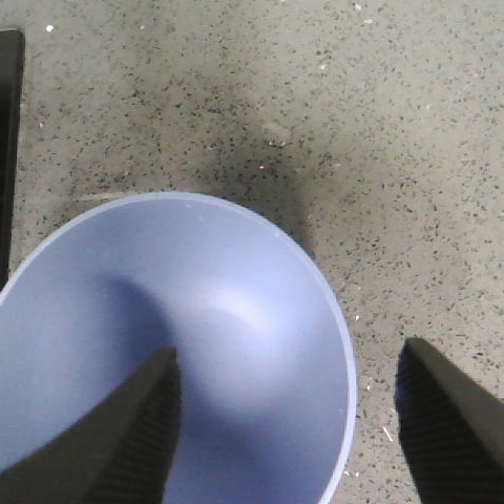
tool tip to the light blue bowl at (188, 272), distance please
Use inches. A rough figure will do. about 6 inches
